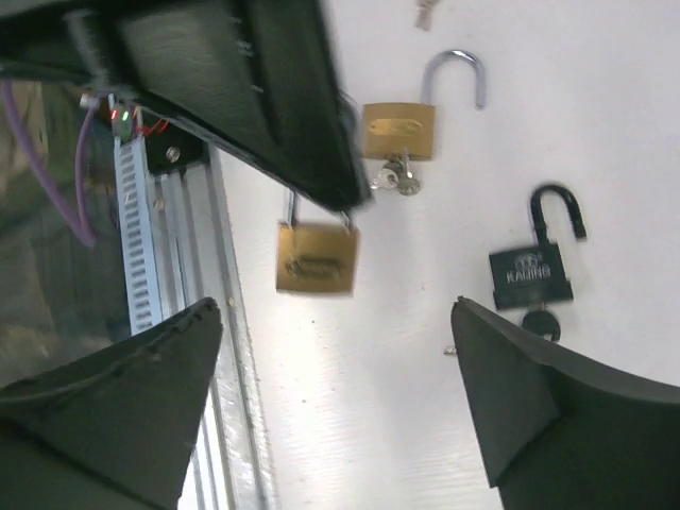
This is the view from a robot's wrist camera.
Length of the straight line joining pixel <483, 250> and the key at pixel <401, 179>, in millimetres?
97 mm
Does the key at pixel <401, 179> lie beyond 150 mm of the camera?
Yes
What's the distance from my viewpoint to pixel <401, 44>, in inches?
16.0 in
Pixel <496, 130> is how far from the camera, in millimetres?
371 mm
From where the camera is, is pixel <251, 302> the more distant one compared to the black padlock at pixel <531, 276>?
Yes
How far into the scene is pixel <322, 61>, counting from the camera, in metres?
0.119 m
